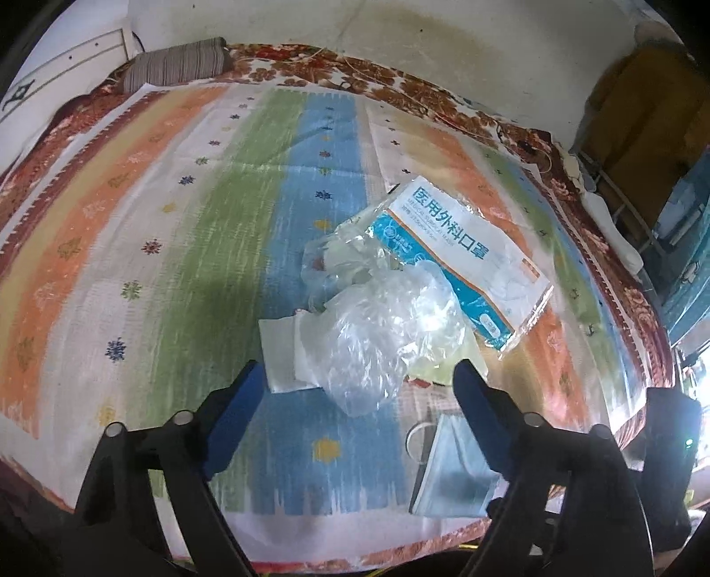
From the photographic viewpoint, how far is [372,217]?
0.803ft

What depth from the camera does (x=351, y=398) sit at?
166 mm

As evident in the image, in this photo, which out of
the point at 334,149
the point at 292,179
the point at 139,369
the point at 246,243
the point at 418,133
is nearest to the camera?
the point at 139,369

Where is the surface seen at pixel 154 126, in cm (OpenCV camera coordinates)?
(-40.3, -32.8, 34.4)

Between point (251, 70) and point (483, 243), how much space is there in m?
0.846

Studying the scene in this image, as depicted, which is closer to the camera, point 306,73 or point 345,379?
point 345,379

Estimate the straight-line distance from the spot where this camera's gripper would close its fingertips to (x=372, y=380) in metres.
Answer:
0.039

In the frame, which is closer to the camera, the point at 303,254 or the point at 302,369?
the point at 302,369

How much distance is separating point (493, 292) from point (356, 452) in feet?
0.603

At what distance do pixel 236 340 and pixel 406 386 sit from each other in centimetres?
14.8

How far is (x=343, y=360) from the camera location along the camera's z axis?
0.534 ft

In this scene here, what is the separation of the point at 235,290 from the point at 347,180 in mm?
236

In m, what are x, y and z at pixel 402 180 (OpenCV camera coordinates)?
(0.070, -0.183, 0.414)

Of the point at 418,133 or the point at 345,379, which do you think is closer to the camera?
the point at 345,379

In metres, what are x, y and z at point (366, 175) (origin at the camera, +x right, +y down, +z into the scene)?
(0.011, -0.183, 0.394)

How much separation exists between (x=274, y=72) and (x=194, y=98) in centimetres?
28.9

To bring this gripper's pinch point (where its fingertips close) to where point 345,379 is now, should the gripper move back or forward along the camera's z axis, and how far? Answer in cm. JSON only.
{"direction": "forward", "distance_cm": 3.4}

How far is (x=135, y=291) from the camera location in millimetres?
191

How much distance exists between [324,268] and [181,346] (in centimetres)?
15.7

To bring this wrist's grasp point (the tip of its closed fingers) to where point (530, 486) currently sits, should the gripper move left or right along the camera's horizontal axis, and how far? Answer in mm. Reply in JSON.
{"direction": "right", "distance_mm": 41}

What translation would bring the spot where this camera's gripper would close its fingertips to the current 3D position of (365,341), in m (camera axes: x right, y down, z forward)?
(0.004, -0.006, 0.030)

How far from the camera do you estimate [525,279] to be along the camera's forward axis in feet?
0.774

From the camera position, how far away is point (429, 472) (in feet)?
0.576

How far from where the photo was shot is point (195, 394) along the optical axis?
0.169 m

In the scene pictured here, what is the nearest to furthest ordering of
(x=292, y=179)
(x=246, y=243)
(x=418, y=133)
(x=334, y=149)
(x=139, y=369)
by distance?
(x=139, y=369)
(x=246, y=243)
(x=292, y=179)
(x=334, y=149)
(x=418, y=133)

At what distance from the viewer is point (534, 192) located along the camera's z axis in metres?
0.652

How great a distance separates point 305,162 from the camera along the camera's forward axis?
0.374 meters
